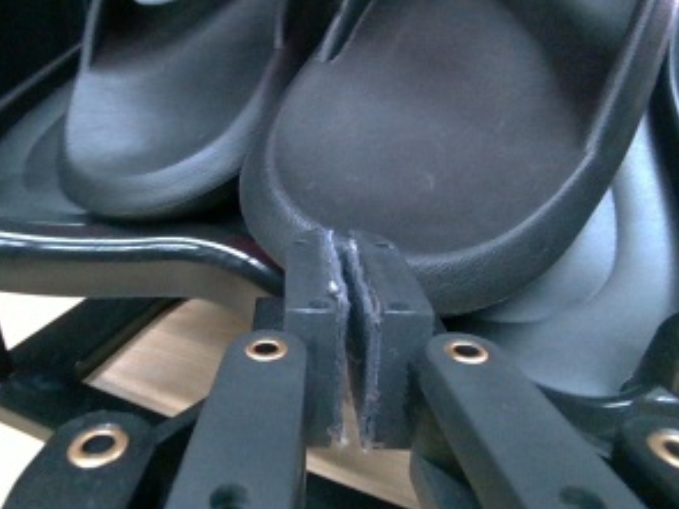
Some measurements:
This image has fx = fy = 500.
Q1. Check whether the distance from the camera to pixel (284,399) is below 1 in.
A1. no

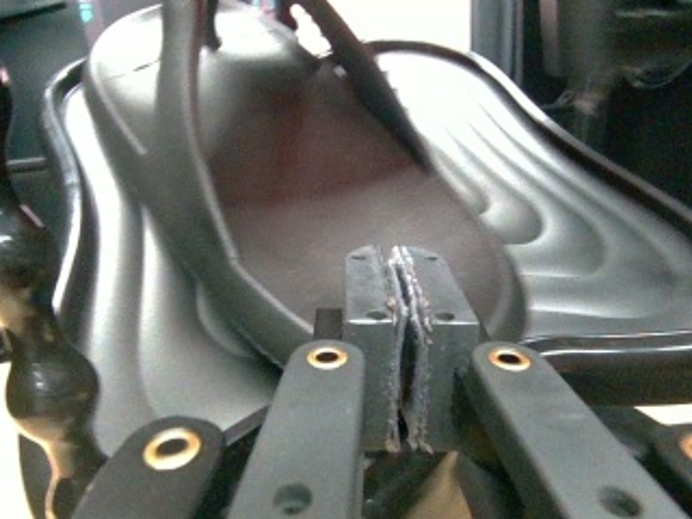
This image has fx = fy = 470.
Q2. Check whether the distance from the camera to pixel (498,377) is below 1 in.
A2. no

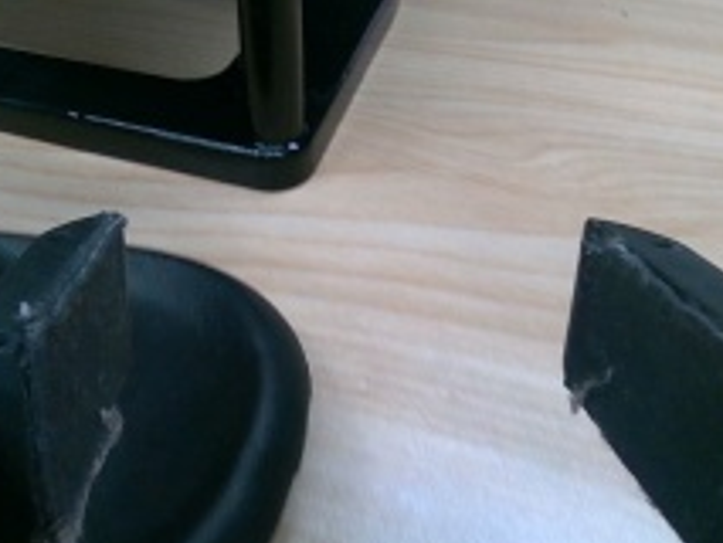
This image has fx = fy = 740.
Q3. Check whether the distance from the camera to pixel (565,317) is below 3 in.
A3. no

